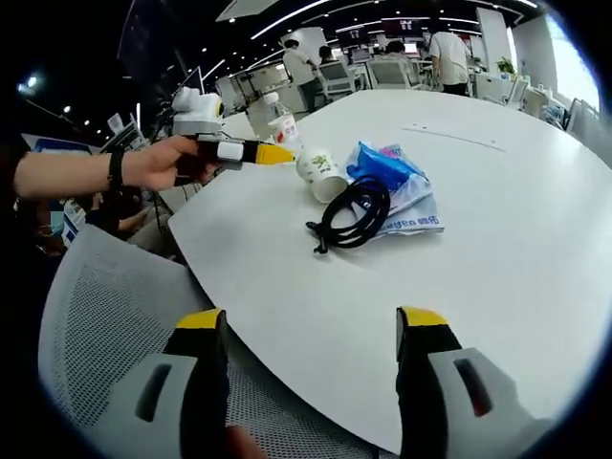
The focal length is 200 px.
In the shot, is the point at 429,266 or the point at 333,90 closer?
the point at 429,266

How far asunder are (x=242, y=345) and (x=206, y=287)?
0.117 meters

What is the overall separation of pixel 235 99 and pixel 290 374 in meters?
5.736

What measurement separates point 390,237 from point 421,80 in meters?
2.338

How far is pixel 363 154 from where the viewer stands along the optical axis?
305mm

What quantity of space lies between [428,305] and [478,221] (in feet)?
0.474

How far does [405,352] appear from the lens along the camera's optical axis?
0.235 ft

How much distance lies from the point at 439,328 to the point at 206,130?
30.6 cm

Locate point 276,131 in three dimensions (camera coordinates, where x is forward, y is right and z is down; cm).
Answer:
(39.4, -6.9, -20.0)

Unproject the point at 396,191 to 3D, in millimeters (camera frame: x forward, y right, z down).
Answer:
(240, 111, -43)

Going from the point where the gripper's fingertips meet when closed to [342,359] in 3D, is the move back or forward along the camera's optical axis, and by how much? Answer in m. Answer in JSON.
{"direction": "forward", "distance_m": 0.029}

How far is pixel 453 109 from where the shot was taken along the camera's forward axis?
49.6cm

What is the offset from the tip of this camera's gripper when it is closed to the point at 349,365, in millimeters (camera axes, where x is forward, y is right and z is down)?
(23, 25, 73)

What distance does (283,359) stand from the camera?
0.171 metres

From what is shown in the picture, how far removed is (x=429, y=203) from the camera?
0.242 metres

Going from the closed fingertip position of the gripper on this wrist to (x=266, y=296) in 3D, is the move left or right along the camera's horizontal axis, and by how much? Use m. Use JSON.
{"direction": "left", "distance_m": 0.064}

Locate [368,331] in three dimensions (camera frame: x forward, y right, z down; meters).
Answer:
(0.169, 0.057, 0.101)

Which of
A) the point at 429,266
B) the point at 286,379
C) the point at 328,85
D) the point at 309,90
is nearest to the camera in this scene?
the point at 286,379

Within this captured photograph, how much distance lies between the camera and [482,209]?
21.2 centimetres

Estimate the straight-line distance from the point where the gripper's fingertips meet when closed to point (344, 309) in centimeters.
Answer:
7.7

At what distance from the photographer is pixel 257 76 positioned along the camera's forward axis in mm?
4077

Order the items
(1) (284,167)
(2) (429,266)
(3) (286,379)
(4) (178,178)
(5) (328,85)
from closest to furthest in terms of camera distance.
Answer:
(3) (286,379)
(2) (429,266)
(4) (178,178)
(1) (284,167)
(5) (328,85)

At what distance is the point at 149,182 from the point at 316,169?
0.250 metres

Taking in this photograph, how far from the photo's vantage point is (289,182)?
1.335 ft

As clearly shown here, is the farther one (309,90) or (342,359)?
(309,90)

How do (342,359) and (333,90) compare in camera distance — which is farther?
(333,90)

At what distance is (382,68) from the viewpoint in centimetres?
158.6
